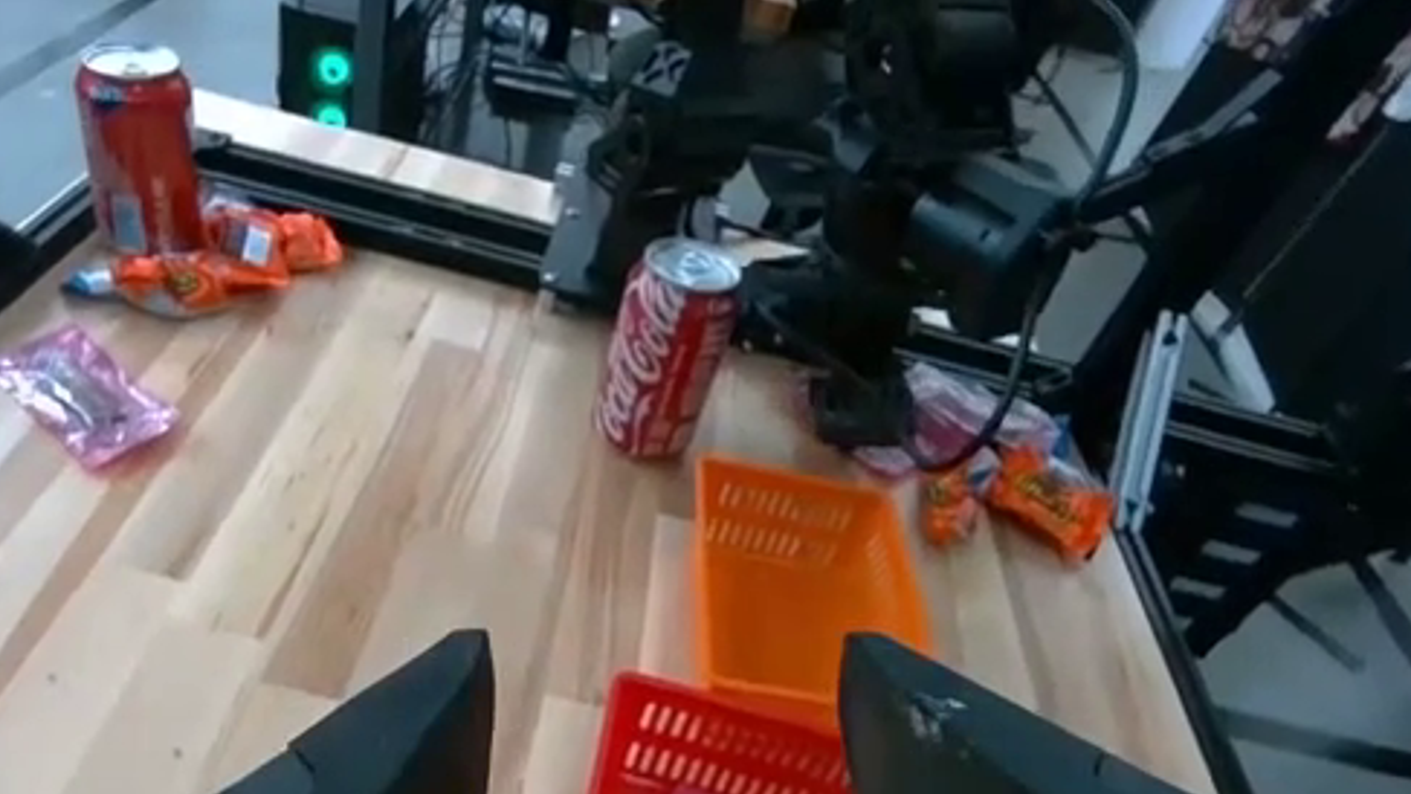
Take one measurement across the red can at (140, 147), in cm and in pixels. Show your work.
Physical span ≈ 6.1 cm
Edge pixels: (88, 153), (192, 143)
Span in the image = √((192 - 88)² + (153 - 143)²) = 104 px
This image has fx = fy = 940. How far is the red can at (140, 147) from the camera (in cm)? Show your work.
Depth = focal length × physical span / span in the image = 940 × 6.1 / 104 = 55.1 cm
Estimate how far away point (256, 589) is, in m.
0.456
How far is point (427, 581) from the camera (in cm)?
48.3
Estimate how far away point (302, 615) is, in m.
0.451
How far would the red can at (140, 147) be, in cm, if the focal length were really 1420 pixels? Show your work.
Depth = focal length × physical span / span in the image = 1420 × 6.1 / 104 = 83.3 cm
